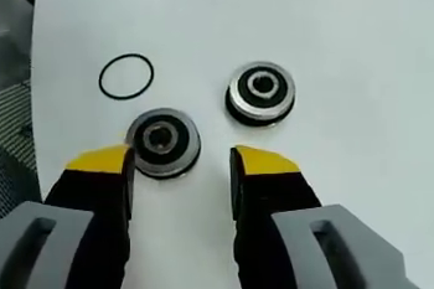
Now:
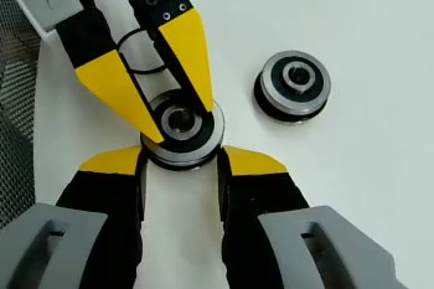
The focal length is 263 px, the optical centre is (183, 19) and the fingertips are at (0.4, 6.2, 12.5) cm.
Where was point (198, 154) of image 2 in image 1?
[179, 164]
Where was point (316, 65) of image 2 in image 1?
[280, 71]
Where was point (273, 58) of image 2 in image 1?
[238, 71]
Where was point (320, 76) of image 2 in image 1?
[284, 82]
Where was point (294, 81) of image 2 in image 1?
[259, 90]
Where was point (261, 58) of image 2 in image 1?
[228, 71]
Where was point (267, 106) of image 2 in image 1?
[237, 114]
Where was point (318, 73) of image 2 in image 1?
[281, 80]
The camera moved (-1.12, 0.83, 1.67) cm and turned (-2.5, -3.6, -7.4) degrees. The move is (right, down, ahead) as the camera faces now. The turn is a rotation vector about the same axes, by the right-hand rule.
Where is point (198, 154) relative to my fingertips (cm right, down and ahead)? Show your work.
Match in image 1: (179, 164)
Lens distortion: too large to triangulate
Depth by eye ≈ 10.8 cm
Right of the camera ≈ 0.7 cm
Down from the camera ≈ 6.2 cm
Offset = (right, down, depth) - fingertips = (0.7, 6.2, 10.8) - (0.4, 6.2, 12.5) = (0.3, 0.0, -1.7) cm
Between the fingers? yes
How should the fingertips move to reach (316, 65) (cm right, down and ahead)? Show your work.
Match in image 1: (280, 71)
Lens distortion: too large to triangulate
Depth by eye ≈ 13.7 cm
Right of the camera ≈ 7.8 cm
Down from the camera ≈ 2.7 cm
Offset = (right, down, depth) - fingertips = (7.8, 2.7, 13.7) - (0.4, 6.2, 12.5) = (7.4, -3.5, 1.2) cm
Between the fingers? no
